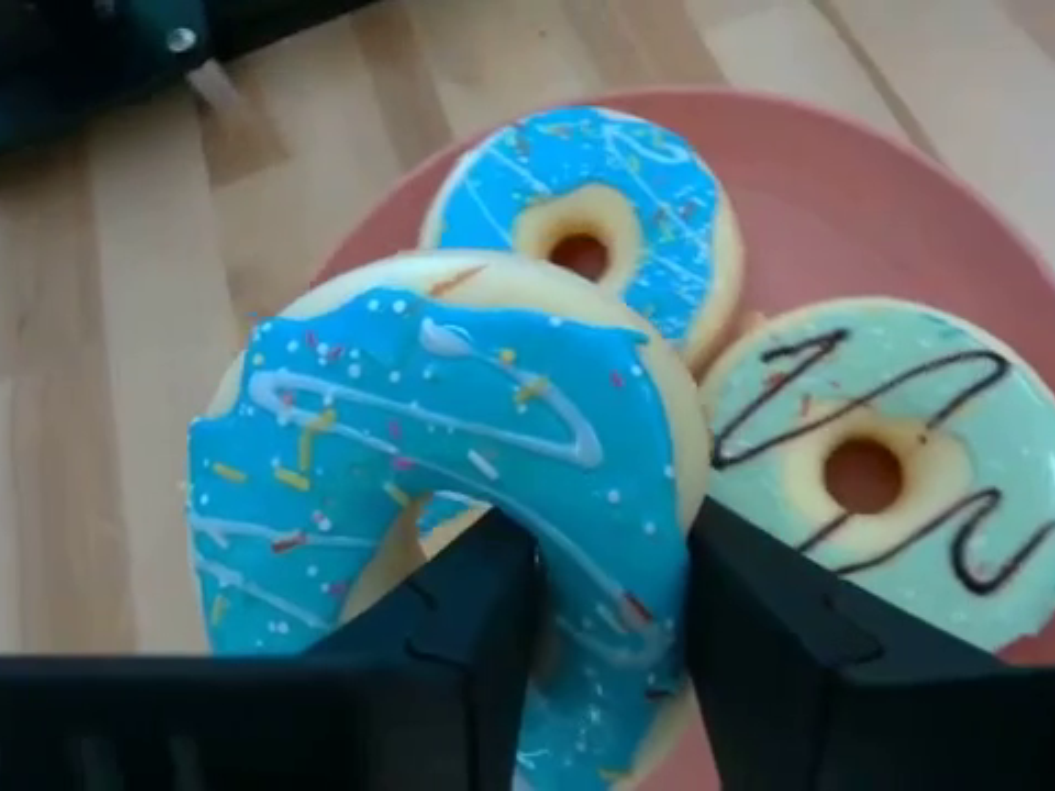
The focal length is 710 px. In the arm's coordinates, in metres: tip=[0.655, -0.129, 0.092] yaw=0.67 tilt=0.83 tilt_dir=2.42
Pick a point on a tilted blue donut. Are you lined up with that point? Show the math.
Tilted blue donut: pixel (473, 475)
Where the gripper would land if lowered vertically: (609, 526)
Error right in the picture ≈ -0.014 m
Error up in the picture ≈ 0.000 m
Picture right, in the arm's axes = (cos(yaw), sin(yaw)) = (cos(0.67), sin(0.67)) = (0.784, 0.621)
Picture up, in the arm's axes = (-sin(yaw), cos(yaw)) = (-0.621, 0.784)
Move = error right × picture right + error up × picture up = -0.014 × (0.784, 0.621) + 0.000 × (-0.621, 0.784) = (-0.011, -0.009) m
Goal = tip + move = (0.655, -0.129) + (-0.011, -0.009) = (0.644, -0.138) m
Length of the move = √((-0.011)² + (-0.009)²) = 0.014 m
Lined up (within 0.02 m)? 0.014 < 0.02, so yes
